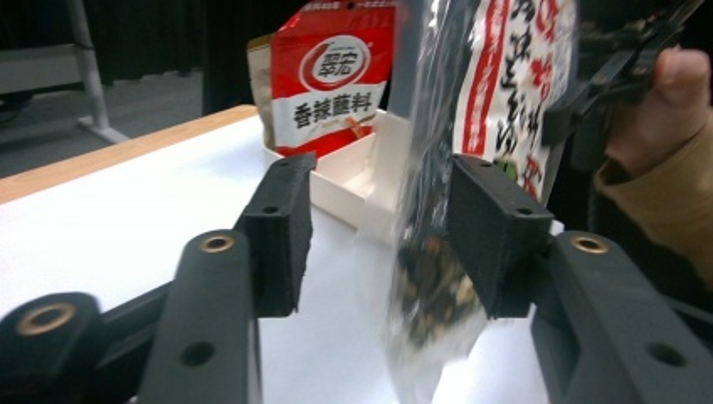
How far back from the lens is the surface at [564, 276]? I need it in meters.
Its depth is about 0.069 meters.

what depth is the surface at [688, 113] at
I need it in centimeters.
It's 25.5 centimeters away.

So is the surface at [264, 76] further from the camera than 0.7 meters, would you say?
No.

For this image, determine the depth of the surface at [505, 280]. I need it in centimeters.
The camera is 8.2 centimeters from the surface at [505, 280].

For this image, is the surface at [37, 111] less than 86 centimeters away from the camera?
No.

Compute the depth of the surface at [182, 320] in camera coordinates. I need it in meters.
It's roughly 0.056 meters from the lens.

